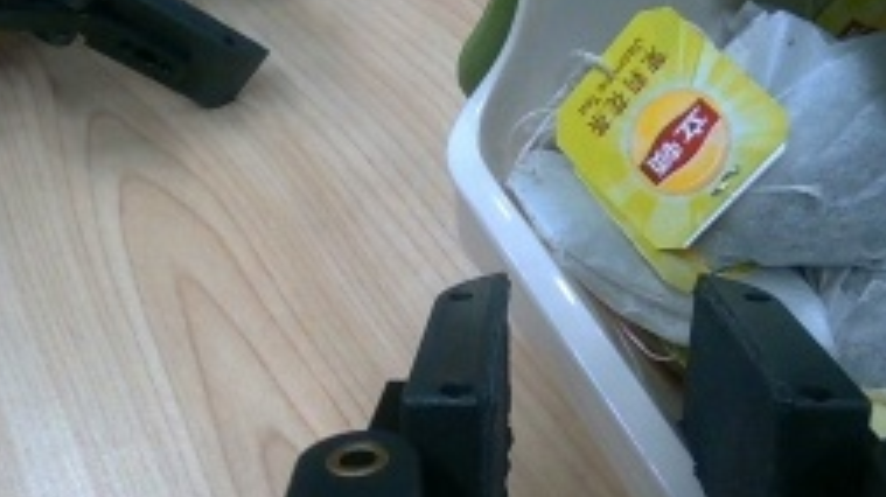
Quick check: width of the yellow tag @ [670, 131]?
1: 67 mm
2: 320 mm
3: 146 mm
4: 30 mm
4
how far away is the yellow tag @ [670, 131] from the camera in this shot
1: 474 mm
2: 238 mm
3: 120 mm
3
